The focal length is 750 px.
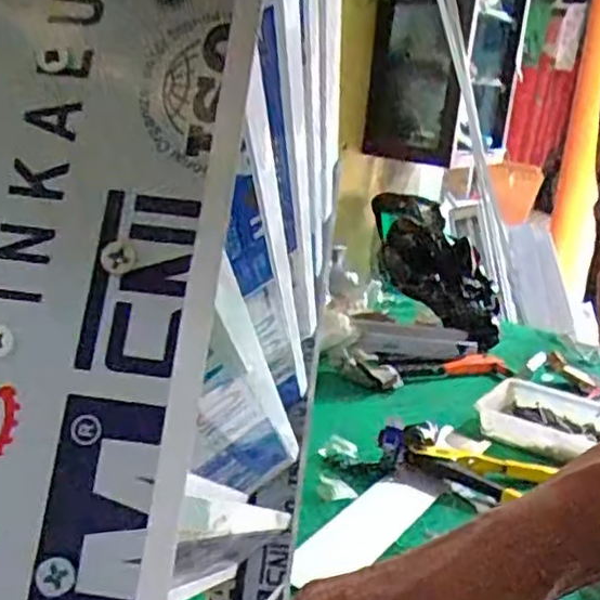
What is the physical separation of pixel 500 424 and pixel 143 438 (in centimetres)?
111.1

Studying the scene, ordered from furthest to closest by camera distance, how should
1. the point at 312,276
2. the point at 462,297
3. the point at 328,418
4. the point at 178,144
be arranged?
the point at 462,297 → the point at 328,418 → the point at 312,276 → the point at 178,144

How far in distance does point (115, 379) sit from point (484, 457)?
39.49 inches

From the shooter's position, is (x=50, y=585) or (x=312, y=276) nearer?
(x=50, y=585)

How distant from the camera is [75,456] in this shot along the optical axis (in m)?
0.143

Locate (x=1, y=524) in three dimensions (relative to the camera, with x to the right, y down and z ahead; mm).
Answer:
(-56, 42, 141)

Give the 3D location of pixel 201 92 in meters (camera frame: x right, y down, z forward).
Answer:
(-0.020, -0.043, 0.160)

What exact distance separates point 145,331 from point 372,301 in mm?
1726

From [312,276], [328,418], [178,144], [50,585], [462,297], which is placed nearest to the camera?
[50,585]

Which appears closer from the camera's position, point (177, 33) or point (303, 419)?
point (177, 33)

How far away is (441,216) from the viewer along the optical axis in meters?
2.269

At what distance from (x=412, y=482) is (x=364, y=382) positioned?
0.376 meters

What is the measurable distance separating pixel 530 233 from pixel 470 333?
1.182 metres

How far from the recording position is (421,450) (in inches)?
40.86

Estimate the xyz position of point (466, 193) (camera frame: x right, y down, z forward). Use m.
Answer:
(0.515, -0.329, 2.347)

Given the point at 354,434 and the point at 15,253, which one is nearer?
the point at 15,253

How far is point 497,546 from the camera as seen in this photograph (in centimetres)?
31.2

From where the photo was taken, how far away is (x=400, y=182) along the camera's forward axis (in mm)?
2567

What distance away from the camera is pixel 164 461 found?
0.467ft

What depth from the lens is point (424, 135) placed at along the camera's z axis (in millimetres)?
2427

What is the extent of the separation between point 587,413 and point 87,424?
1.209 meters

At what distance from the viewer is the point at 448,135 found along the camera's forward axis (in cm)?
216.4

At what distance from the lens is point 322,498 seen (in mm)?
937
